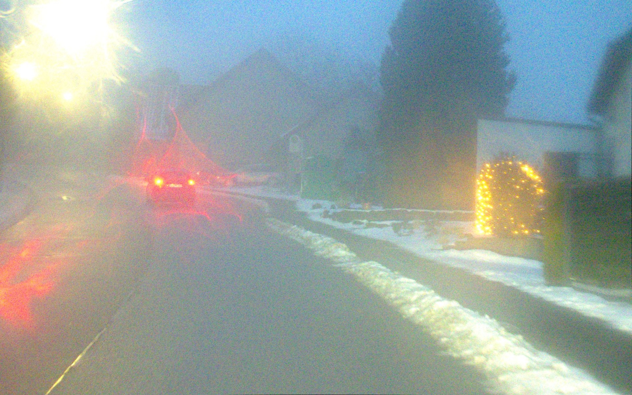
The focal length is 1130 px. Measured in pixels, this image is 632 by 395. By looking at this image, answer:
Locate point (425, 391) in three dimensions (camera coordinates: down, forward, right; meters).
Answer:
(1.44, 8.28, 0.82)

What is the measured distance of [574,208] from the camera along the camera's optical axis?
15534mm

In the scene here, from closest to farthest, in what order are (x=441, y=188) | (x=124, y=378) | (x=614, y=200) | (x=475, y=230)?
(x=124, y=378), (x=614, y=200), (x=475, y=230), (x=441, y=188)

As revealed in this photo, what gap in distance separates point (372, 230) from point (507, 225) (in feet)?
17.9

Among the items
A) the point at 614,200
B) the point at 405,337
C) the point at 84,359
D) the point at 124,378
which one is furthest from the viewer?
the point at 614,200

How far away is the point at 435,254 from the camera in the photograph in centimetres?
2142

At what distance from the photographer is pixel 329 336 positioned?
35.5ft

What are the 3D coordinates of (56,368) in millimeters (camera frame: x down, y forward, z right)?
(1380, 8973, -2049)

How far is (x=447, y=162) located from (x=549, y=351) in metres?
29.8

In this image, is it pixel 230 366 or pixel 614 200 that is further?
pixel 614 200

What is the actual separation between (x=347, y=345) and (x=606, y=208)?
6.39m

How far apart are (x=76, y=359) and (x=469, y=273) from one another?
9686mm

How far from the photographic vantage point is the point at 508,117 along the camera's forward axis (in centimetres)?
3385

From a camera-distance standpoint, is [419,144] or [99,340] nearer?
[99,340]

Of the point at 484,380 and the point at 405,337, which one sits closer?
the point at 484,380

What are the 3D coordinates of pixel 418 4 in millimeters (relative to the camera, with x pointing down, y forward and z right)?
(-6657, 39880, 3696)

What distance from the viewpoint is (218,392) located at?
8142 millimetres

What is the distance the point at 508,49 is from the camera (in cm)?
3862

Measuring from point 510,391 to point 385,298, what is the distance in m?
6.14

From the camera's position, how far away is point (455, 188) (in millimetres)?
39058

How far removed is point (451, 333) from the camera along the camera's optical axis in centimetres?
1077

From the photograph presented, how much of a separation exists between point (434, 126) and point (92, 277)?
78.4 feet

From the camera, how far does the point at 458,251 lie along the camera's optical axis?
21.3 metres
